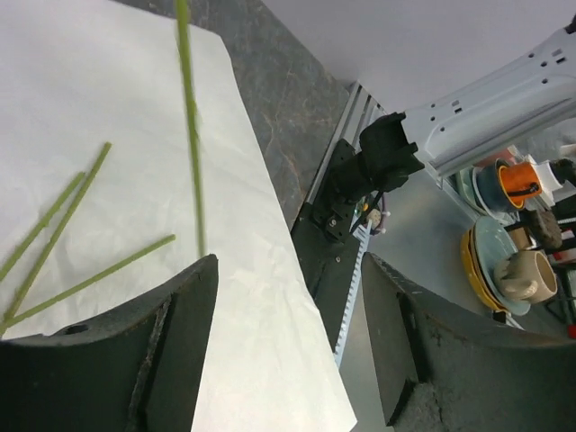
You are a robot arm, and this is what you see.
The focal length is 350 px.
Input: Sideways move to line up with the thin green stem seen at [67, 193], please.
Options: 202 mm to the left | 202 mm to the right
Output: 202 mm to the left
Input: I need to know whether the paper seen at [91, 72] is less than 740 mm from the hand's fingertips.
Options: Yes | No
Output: Yes
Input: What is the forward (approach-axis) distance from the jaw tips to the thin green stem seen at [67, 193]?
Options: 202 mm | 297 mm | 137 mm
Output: 137 mm
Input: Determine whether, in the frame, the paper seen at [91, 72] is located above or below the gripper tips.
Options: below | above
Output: above
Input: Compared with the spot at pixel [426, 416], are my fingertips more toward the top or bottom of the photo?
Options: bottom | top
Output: top
